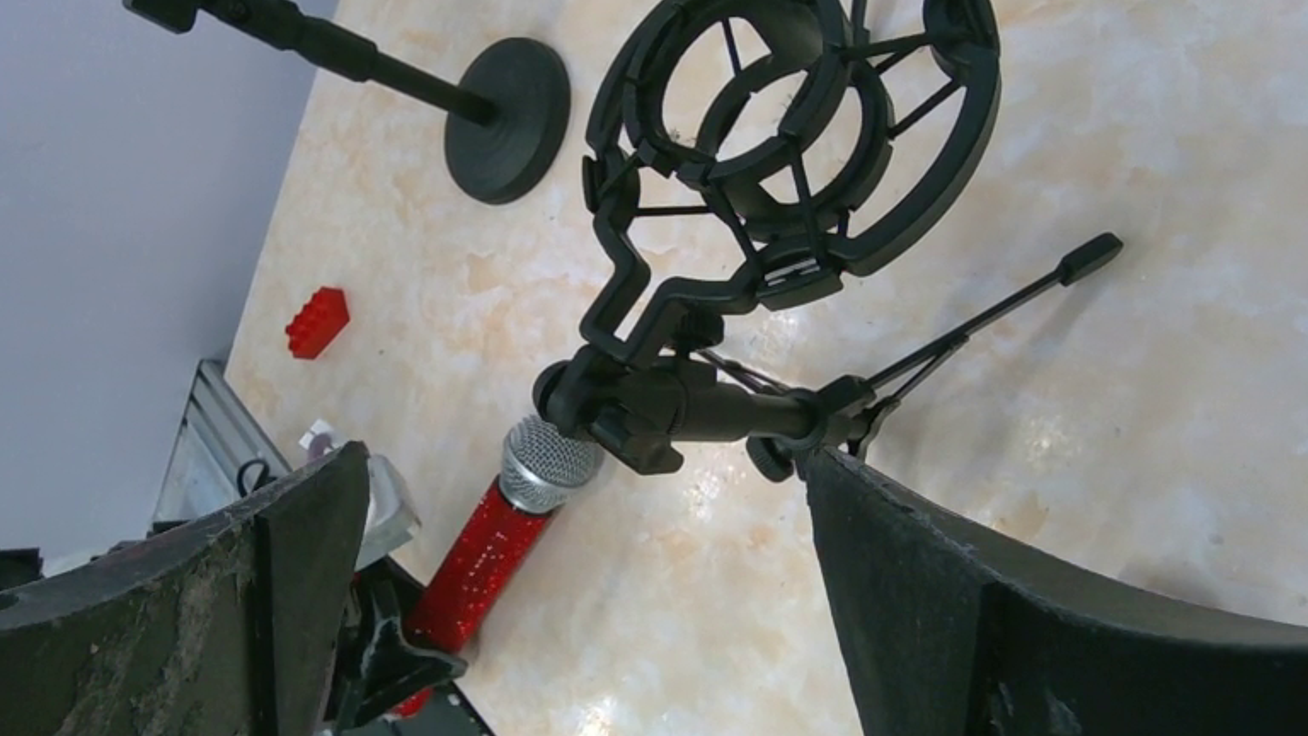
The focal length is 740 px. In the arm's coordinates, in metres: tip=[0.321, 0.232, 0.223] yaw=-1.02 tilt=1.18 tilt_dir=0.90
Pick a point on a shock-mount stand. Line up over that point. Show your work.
Shock-mount stand: at (794, 116)
Spot straight below the gripper: (645, 464)
Error right in the picture ~ 0.040 m
Error up in the picture ~ 0.069 m
Picture right, in the arm's axes = (cos(yaw), sin(yaw)) = (cos(-1.02), sin(-1.02)) = (0.523, -0.852)
Picture up, in the arm's axes = (-sin(yaw), cos(yaw)) = (0.852, 0.523)
Move = error right * picture right + error up * picture up = 0.040 * (0.523, -0.852) + 0.069 * (0.852, 0.523) = (0.080, 0.002) m
Goal = tip + move = (0.321, 0.232) + (0.080, 0.002) = (0.401, 0.234) m
Distance to move = sqrt(0.080**2 + 0.002**2) = 0.080 m
Lined up already (within 0.02 m)? 0.080 >= 0.02, so no
